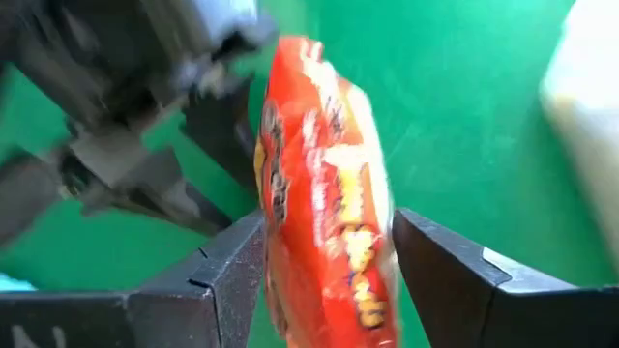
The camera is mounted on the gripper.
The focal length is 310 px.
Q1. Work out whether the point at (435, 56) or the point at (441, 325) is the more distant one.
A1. The point at (435, 56) is more distant.

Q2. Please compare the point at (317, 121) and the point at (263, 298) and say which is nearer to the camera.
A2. The nearer one is the point at (317, 121).

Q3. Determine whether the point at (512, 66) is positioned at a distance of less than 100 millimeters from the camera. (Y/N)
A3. N

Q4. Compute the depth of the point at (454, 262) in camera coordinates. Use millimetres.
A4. Maybe 72 millimeters.

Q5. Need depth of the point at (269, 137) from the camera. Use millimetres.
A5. Roughly 114 millimeters from the viewpoint.

